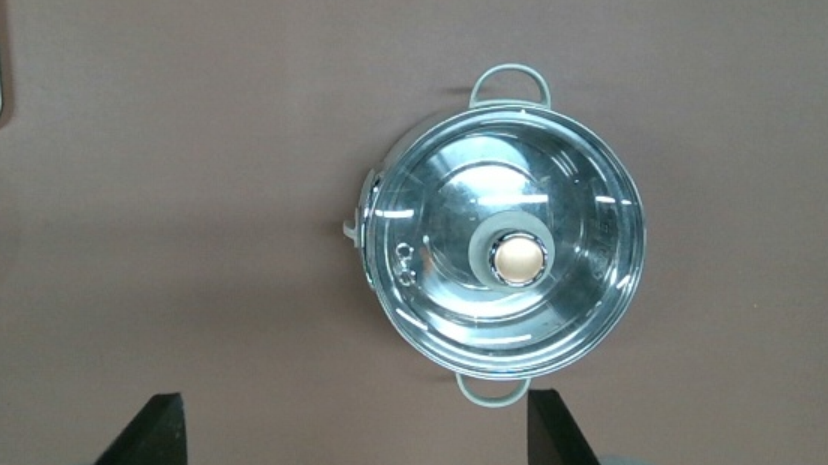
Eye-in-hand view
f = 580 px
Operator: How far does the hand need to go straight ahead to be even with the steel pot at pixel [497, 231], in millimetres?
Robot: 294 millimetres
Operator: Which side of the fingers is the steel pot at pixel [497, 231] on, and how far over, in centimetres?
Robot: right by 9.4 centimetres
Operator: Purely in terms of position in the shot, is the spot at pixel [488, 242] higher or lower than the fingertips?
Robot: higher
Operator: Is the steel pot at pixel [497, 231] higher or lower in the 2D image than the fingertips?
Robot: higher
